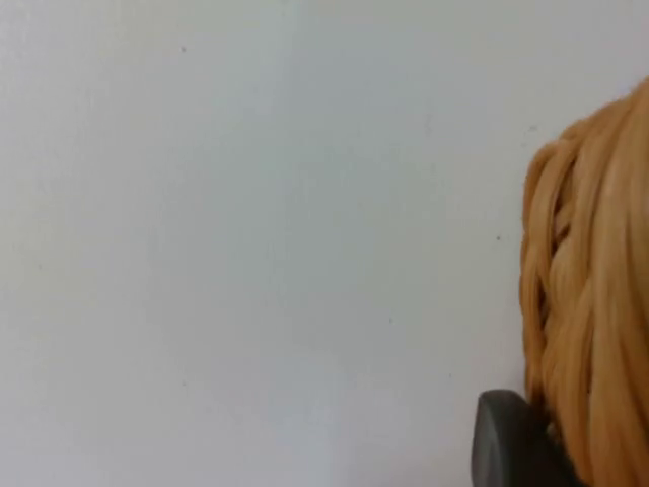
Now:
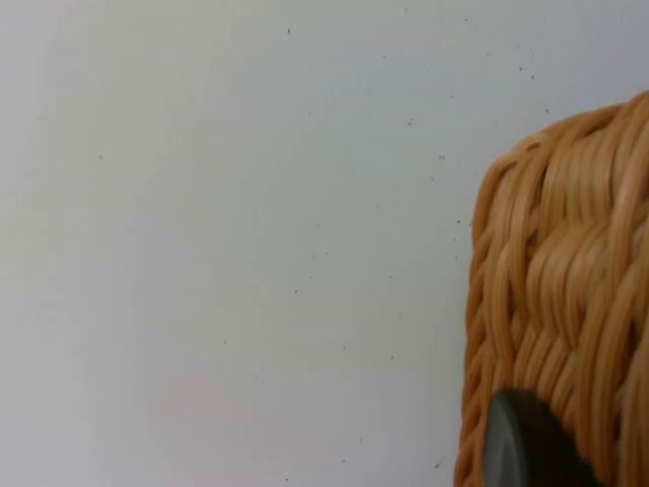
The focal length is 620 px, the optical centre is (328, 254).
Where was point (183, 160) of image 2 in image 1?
[317, 24]
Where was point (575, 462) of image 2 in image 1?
on the gripper
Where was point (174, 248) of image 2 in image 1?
[317, 168]
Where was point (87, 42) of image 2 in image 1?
out of view
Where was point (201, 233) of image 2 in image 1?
[355, 142]
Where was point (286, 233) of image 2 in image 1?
[491, 129]
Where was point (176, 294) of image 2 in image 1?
[326, 238]
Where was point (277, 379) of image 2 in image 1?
[486, 355]
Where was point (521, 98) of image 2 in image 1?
out of view
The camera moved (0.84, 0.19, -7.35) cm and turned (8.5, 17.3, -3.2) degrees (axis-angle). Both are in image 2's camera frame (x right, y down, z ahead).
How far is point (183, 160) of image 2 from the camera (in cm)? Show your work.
Match in image 1: (317, 24)
Lens distortion: small
Without the rotation = (317, 24) rotated by (-8.5, -17.3, 3.2) degrees = (138, 110)
Disparity in y = 110 - 160 = -50 px
Pixels from centre = 110 - 254 = -144 px
Depth = (focal length * move down - pixels from centre * move ahead) / disparity = (620 * 0.19 - (-144) * (-7.35)) / (-50) = (117.8 - 1058.4) / (-50) = -940.6 / (-50) = 18.8 cm
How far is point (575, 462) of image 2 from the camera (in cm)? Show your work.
Match in image 1: it moves with the camera, so can't triangulate
Depth ~ 9.1 cm
